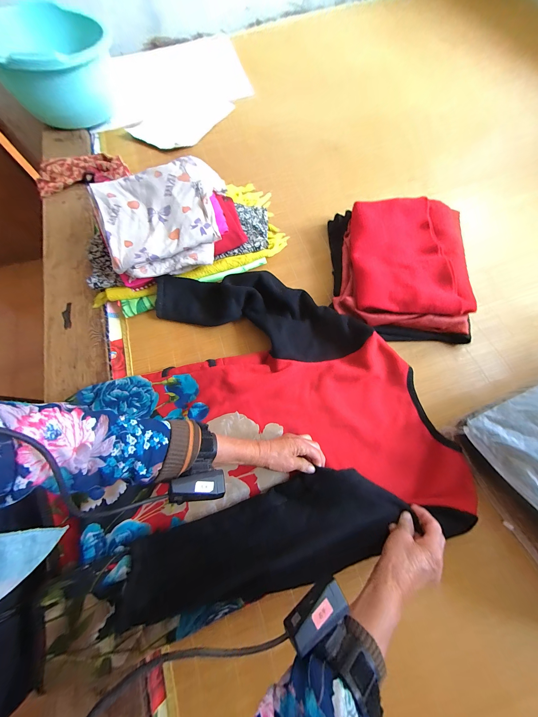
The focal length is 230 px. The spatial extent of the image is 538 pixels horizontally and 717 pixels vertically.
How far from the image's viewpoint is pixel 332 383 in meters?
0.48

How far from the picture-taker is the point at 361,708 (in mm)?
213

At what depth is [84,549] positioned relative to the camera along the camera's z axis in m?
0.36

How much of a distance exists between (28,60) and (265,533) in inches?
46.78

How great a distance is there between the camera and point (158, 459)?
11.26 inches

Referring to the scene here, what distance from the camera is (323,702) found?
20.7 centimetres

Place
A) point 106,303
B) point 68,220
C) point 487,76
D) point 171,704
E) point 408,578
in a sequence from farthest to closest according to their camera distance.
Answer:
point 487,76, point 68,220, point 106,303, point 171,704, point 408,578

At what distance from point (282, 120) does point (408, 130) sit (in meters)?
0.39

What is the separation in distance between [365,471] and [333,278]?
0.43 m

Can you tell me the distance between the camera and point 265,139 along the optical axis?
0.74 metres

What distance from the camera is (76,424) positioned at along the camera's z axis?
242 mm

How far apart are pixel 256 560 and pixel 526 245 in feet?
3.03

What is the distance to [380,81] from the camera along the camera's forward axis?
75.7cm

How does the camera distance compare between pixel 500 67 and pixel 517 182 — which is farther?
pixel 500 67

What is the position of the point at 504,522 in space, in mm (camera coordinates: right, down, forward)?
(394, 274, 393)

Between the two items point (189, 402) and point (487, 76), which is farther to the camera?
point (487, 76)

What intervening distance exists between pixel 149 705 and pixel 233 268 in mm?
743

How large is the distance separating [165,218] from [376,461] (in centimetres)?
63.2

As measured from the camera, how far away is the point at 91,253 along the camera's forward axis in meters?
0.57

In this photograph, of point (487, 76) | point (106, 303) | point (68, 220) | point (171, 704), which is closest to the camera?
point (171, 704)

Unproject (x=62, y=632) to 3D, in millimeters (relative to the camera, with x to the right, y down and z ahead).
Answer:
(-291, 387, 332)

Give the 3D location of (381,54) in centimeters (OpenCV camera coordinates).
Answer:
(38.1, -102.9, 79.5)

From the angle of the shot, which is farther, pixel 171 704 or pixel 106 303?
pixel 106 303
